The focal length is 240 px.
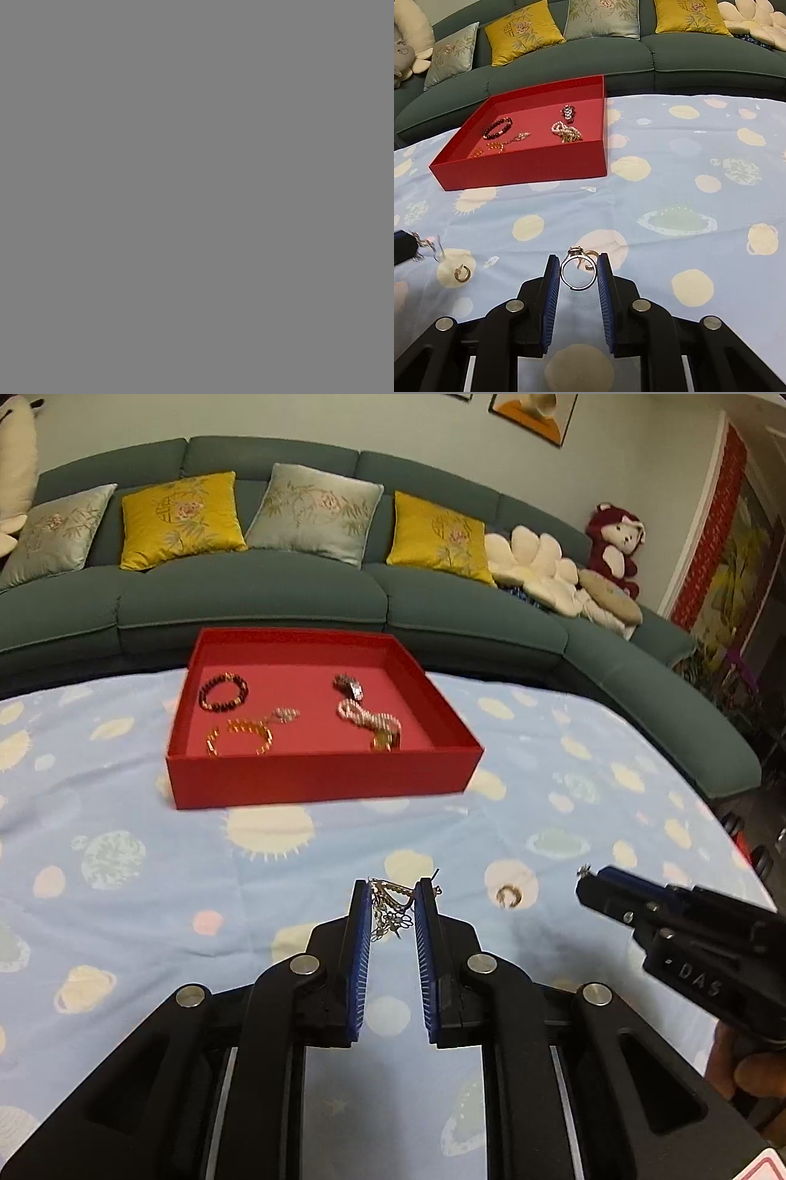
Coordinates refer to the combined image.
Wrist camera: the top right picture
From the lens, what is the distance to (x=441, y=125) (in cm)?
97.1

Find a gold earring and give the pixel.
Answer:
(595,253)

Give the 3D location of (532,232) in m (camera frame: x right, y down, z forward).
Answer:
(-0.057, 0.035, 0.225)

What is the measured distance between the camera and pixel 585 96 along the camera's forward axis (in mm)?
427

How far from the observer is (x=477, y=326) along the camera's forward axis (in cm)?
6.8

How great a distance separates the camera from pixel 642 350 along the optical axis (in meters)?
0.06

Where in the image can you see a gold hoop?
(462, 273)

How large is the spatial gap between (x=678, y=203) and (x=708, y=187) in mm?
43

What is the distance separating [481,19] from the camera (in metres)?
1.14

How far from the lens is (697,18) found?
869mm

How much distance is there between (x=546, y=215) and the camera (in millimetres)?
236

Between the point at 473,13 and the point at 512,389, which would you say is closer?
the point at 512,389

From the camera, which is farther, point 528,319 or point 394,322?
point 394,322

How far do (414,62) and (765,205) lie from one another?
6.170ft

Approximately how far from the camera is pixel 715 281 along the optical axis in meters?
0.16

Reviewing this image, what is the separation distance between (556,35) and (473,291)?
130.0cm

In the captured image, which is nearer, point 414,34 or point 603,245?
point 603,245

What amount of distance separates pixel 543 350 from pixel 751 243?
0.635 feet

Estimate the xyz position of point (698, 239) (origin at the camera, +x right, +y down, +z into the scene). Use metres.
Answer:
(0.095, 0.037, 0.189)
